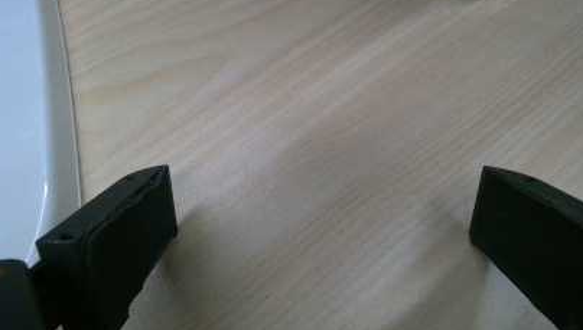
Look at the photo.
**Ranking pixel 411,78 and pixel 136,265 by distance from the camera, which comes out farther?**
pixel 411,78

**Pixel 573,270 closer than 5 inches to the lens? (yes/no)**
yes

**In terms of distance from the camera, does pixel 406,153 exceed pixel 380,13? (yes/no)**
no

